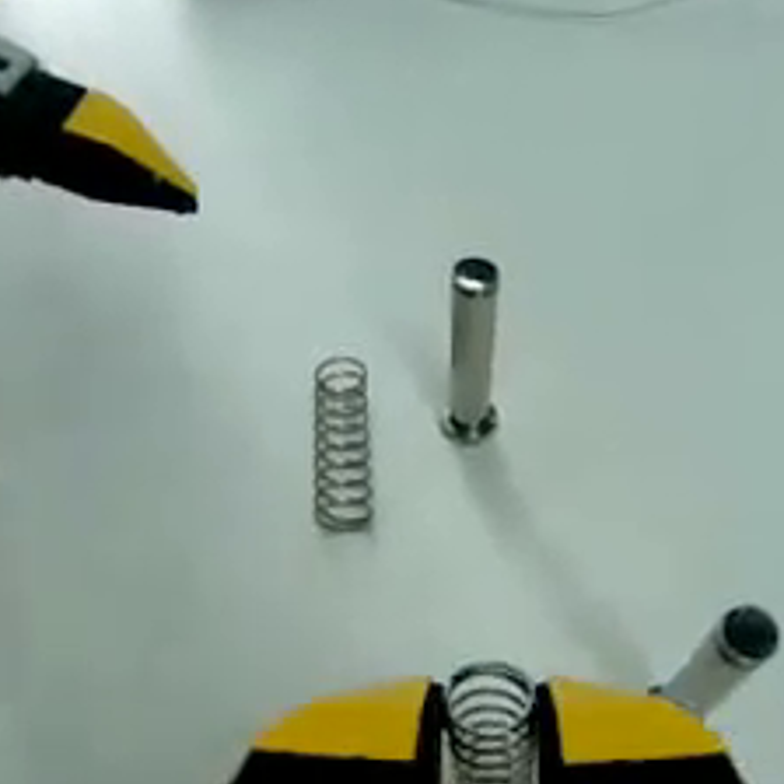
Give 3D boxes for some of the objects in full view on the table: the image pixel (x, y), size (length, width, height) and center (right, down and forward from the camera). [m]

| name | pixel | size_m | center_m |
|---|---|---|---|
| metal cylindrical pin | [470, 414] | [0.013, 0.009, 0.058] | [0.021, -0.008, 0.194] |

